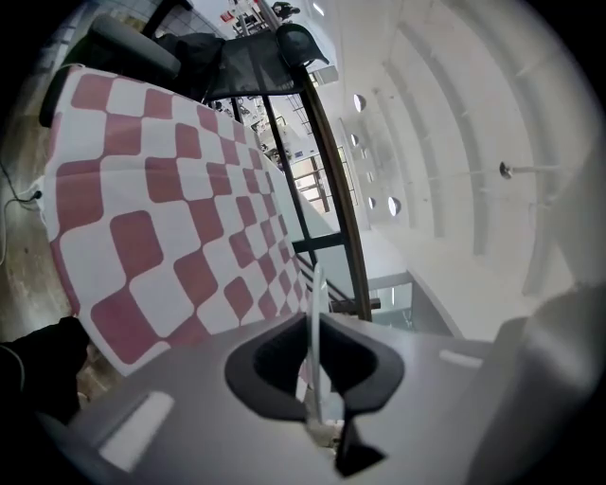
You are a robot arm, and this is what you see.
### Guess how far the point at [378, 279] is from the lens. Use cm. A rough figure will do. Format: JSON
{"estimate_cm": 322}

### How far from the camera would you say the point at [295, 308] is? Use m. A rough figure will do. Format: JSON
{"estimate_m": 0.53}

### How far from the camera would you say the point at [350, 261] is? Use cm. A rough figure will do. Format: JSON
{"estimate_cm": 66}

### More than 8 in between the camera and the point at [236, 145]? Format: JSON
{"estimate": true}

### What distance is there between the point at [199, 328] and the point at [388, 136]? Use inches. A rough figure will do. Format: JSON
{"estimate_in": 225}

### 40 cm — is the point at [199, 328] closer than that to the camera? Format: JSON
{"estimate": true}

